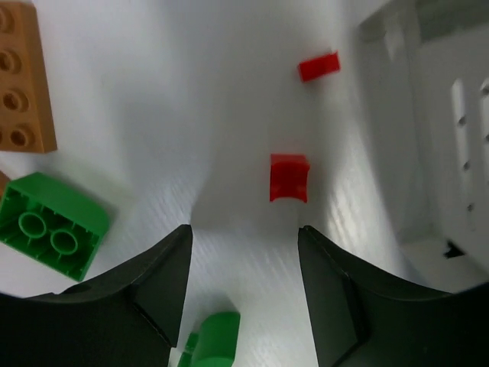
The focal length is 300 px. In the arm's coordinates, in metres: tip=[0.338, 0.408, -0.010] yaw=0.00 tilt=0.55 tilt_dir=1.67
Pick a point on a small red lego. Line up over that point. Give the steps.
Small red lego: pixel (289, 170)
Going straight down, the gripper lands at: (245, 225)
Error right in the picture ~ 0.020 m
Error up in the picture ~ 0.033 m
Picture right, in the arm's axes = (cos(yaw), sin(yaw)) = (cos(0.00), sin(0.00)) = (1.000, 0.000)
Picture up, in the arm's axes = (-sin(yaw), cos(yaw)) = (0.000, 1.000)
Move = error right * picture right + error up * picture up = 0.020 * (1.000, 0.000) + 0.033 * (0.000, 1.000) = (0.020, 0.033) m
Goal = tip + move = (0.338, 0.408) + (0.020, 0.033) = (0.358, 0.441) m
Length of the move = sqrt(0.020**2 + 0.033**2) = 0.039 m
Lined up before moving (within 0.02 m)? 0.039 >= 0.02, so no
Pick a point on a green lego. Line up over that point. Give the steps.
Green lego: pixel (51, 223)
Going straight down, the gripper lands at: (245, 225)
Error right in the picture ~ -0.090 m
Error up in the picture ~ 0.007 m
Picture right, in the arm's axes = (cos(yaw), sin(yaw)) = (cos(0.00), sin(0.00)) = (1.000, 0.000)
Picture up, in the arm's axes = (-sin(yaw), cos(yaw)) = (0.000, 1.000)
Move = error right * picture right + error up * picture up = -0.090 * (1.000, 0.000) + 0.007 * (0.000, 1.000) = (-0.090, 0.007) m
Goal = tip + move = (0.338, 0.408) + (-0.090, 0.007) = (0.248, 0.415) m
Length of the move = sqrt((-0.090)**2 + 0.007**2) = 0.090 m
Lined up before moving (within 0.02 m)? 0.090 >= 0.02, so no
